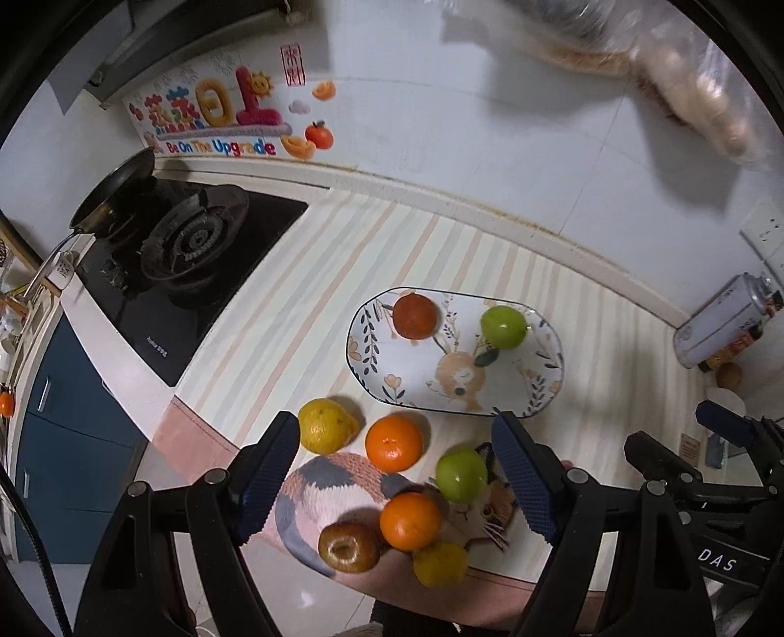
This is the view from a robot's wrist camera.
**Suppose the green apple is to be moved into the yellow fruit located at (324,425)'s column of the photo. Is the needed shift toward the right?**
no

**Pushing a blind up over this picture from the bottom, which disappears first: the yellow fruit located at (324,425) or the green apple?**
the yellow fruit

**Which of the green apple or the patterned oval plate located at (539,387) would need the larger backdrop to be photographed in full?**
the patterned oval plate

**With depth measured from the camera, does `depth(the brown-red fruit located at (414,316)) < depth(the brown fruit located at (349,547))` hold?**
no

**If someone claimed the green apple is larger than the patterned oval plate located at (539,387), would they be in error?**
yes

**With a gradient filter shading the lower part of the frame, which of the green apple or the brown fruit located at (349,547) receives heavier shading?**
the brown fruit

